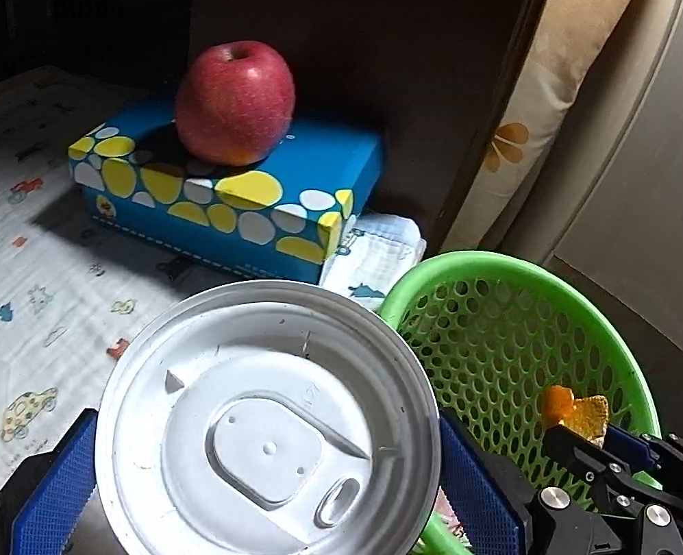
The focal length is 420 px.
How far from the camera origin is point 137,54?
539 mm

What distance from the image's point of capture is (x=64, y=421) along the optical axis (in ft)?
0.700

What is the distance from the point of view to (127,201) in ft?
0.991

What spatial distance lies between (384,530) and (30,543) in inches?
3.32

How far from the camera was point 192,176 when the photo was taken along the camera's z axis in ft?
0.883

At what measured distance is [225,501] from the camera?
0.320 feet

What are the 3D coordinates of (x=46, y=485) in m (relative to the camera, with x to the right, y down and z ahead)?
(-0.060, 0.044, 0.064)

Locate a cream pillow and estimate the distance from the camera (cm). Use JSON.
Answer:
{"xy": [561, 58], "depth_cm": 50.1}

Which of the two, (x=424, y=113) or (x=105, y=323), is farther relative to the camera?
(x=424, y=113)

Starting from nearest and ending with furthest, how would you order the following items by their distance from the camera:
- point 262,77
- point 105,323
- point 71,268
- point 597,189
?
1. point 262,77
2. point 105,323
3. point 71,268
4. point 597,189

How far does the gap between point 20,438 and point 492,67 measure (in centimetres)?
44.0

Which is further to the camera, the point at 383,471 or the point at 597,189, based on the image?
the point at 597,189

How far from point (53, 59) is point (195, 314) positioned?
775 mm

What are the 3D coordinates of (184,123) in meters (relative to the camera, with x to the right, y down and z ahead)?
(-0.099, -0.102, 0.250)

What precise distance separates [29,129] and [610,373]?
2.369 ft

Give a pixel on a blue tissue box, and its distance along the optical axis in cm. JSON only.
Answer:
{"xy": [239, 195], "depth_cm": 26.1}

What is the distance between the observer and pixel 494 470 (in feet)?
0.276

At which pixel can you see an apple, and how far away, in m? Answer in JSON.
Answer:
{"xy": [233, 103], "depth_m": 0.239}

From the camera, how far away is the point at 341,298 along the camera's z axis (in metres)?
0.126

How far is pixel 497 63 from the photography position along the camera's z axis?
0.974 feet
